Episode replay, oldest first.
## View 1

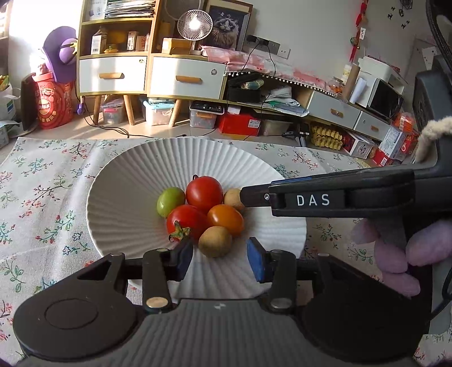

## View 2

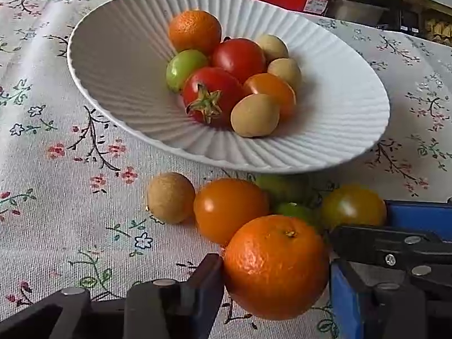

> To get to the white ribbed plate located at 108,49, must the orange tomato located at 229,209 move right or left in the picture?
Left
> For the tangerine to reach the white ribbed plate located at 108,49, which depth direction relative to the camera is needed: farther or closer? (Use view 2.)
Farther
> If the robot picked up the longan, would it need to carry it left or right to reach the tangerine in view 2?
Right
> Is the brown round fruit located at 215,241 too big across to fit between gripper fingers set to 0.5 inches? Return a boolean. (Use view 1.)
True
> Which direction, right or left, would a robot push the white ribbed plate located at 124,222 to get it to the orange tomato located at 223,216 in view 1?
Right
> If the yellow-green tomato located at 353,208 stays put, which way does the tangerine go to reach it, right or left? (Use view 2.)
Right
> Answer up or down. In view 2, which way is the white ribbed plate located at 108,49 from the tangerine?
Up
